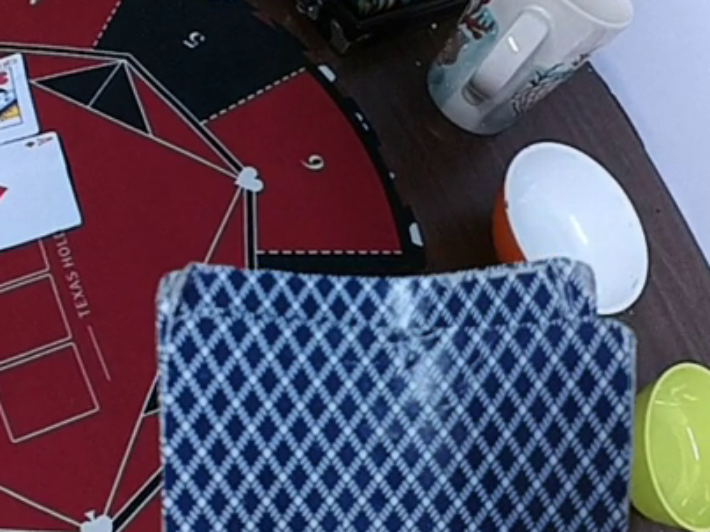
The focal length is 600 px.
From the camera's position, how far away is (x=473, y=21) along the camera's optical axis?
35.9 centimetres

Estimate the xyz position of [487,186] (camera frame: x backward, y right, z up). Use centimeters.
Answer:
(-41.0, 9.3, 5.6)

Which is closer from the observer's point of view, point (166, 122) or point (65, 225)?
point (65, 225)

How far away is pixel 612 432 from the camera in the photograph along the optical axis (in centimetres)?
6.6

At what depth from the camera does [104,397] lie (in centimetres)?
26.0

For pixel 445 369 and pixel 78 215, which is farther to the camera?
pixel 78 215

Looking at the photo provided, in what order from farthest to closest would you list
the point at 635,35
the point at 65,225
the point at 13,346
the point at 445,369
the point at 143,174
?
the point at 635,35
the point at 143,174
the point at 65,225
the point at 13,346
the point at 445,369

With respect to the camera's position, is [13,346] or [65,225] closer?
[13,346]

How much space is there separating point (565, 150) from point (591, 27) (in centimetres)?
8.9

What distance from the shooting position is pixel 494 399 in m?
0.07

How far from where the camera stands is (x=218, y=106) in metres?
0.35

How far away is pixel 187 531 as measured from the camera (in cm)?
6.5

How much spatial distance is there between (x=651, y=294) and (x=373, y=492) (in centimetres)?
43.5

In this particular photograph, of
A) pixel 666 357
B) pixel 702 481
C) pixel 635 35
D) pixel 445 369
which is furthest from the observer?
pixel 635 35

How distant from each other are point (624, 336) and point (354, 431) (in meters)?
0.04

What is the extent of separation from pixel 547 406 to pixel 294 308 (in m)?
0.03

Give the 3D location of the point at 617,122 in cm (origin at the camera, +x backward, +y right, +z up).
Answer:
(-51.4, 24.6, 13.6)

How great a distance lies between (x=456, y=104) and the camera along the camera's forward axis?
40.4 centimetres

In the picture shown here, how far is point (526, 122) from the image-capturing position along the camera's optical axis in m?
0.46

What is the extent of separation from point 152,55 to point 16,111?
0.09m

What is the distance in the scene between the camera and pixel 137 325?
0.28 metres

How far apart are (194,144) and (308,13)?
0.14m

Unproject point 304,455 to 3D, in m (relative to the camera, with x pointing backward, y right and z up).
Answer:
(-0.069, -0.006, -0.023)
